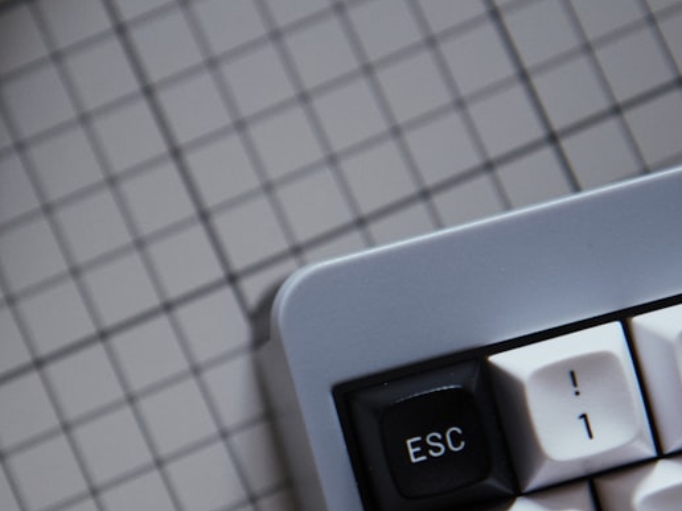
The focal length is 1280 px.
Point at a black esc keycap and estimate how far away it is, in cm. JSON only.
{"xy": [430, 442], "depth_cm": 15.8}
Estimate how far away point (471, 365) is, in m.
0.16
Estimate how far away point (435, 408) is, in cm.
15.9
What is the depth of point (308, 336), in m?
0.16
